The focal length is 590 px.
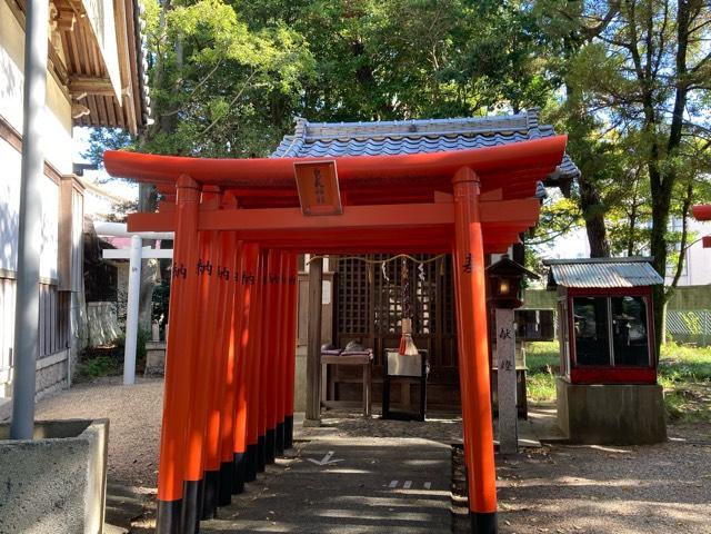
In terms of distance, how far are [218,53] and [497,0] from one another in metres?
7.48

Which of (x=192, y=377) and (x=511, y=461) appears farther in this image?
(x=511, y=461)

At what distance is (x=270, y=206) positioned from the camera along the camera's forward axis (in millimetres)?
5734

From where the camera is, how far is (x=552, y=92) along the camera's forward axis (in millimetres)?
17328

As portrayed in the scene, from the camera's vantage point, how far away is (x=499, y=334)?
8039mm

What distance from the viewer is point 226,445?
5.61 meters

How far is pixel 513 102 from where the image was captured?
51.1ft

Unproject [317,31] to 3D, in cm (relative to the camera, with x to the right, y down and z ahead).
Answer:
(-123, -756, 1897)

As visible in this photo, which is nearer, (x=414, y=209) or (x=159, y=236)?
(x=414, y=209)

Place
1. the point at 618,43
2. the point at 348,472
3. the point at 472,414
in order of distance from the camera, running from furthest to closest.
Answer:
the point at 618,43 > the point at 348,472 > the point at 472,414

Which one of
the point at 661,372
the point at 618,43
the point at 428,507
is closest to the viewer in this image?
the point at 428,507

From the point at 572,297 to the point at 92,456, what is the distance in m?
7.22

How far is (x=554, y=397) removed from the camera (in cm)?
1283

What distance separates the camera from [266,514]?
525cm

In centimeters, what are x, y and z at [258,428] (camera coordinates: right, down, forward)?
(-108, 180, 656)

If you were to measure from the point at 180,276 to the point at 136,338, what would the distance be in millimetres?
8676

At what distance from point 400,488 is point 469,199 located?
3.22 meters

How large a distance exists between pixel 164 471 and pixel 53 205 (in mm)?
6654

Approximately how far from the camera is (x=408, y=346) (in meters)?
9.27

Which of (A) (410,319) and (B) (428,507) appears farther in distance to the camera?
(A) (410,319)

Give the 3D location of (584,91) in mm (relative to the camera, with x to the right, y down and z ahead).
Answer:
(4208, -3209, 10812)

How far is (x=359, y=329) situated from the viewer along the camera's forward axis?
36.4ft

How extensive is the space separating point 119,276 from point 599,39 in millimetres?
19430
